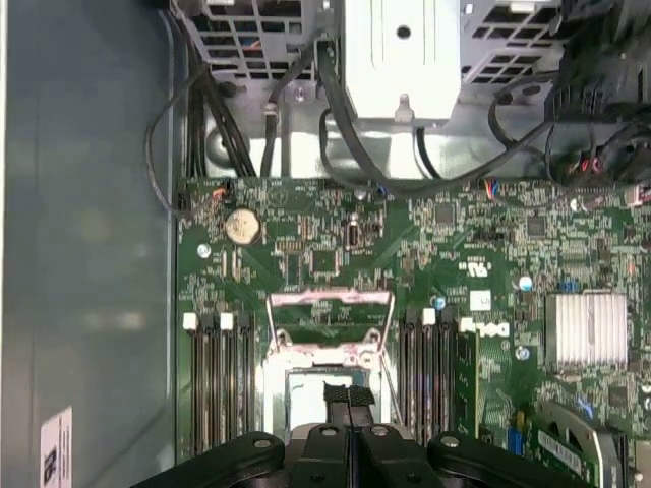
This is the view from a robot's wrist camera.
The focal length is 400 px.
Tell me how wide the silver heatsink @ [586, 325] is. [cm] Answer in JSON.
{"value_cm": 5.1}

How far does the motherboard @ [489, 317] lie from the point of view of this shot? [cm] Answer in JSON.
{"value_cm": 25.2}

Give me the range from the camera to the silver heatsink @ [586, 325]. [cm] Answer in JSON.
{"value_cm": 24.4}

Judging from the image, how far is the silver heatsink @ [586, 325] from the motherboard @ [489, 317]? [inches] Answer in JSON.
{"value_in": 2.3}

